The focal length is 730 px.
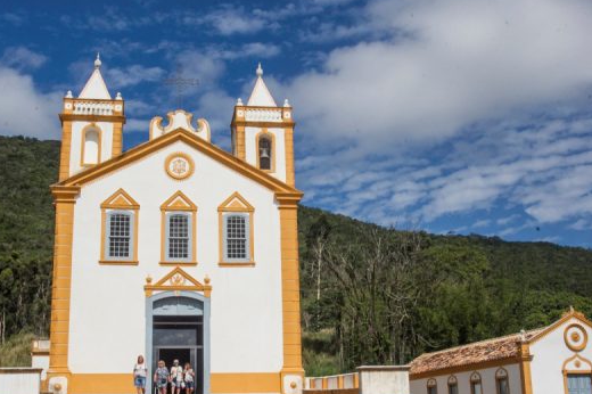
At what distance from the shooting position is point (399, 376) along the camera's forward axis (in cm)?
1768

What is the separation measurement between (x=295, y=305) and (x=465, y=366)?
9677mm

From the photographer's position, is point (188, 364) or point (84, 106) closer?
point (188, 364)

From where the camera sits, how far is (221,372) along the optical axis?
20.9 meters

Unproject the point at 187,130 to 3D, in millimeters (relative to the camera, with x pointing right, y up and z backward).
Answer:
(-3418, 2087, -23014)

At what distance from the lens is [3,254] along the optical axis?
5707cm

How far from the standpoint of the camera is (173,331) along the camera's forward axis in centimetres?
2113

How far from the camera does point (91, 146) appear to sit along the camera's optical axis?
76.6ft

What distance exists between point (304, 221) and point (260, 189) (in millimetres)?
51435

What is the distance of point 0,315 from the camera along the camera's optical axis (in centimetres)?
5411

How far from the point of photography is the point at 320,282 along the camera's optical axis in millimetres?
52508

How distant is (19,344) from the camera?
43.2 metres

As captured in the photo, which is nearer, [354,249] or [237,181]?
[237,181]

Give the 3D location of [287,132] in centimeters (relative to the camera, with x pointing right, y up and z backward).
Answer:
(-29, 214, -2463)

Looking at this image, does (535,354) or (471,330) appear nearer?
(535,354)

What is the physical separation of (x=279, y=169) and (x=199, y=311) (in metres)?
5.63

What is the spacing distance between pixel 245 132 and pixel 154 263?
5642 mm

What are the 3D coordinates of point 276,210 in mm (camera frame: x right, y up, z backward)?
(-622, -409, -22707)

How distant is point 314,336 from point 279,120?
22387 millimetres

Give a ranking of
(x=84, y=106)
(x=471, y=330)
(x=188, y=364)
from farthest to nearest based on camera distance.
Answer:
(x=471, y=330), (x=84, y=106), (x=188, y=364)

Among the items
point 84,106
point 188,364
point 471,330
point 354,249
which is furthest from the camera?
point 354,249

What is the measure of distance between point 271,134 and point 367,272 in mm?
12916

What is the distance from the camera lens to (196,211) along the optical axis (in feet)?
72.5
